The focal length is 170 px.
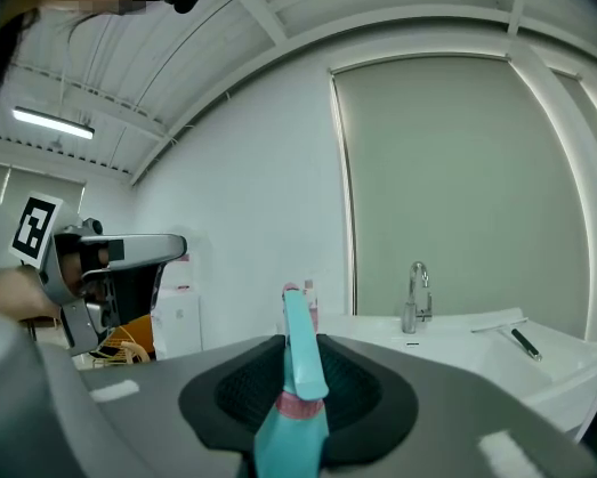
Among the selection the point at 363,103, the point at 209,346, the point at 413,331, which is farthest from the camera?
the point at 209,346

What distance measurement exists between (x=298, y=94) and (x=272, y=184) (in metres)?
0.70

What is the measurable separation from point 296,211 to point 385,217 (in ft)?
1.48

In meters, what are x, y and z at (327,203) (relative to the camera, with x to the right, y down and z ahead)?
(0.134, -0.167, 0.798)

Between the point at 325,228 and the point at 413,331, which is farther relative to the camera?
the point at 325,228

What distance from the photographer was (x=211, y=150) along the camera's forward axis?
137.3 centimetres

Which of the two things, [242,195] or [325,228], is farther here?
[242,195]

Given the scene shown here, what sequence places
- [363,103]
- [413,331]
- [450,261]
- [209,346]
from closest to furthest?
[413,331]
[450,261]
[363,103]
[209,346]

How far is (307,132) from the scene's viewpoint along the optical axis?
0.91 m

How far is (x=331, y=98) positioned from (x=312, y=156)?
45.5 centimetres

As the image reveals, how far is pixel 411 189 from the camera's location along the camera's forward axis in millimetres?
767

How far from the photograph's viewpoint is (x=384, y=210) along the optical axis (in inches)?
32.30

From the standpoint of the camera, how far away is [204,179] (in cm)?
133.3

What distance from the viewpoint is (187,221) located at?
1375 mm

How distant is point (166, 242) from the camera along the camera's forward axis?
0.15 metres

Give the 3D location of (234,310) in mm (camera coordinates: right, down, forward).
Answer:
(-397, 441, 978)

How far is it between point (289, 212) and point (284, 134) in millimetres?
532

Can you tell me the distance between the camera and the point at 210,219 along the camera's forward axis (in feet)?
3.96

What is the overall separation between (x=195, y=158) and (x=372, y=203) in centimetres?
167.2

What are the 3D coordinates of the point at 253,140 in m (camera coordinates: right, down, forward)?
(-0.312, -0.692, 1.114)

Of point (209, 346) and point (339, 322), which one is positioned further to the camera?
point (209, 346)

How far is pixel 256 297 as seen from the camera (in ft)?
2.99

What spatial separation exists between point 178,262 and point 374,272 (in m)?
1.27
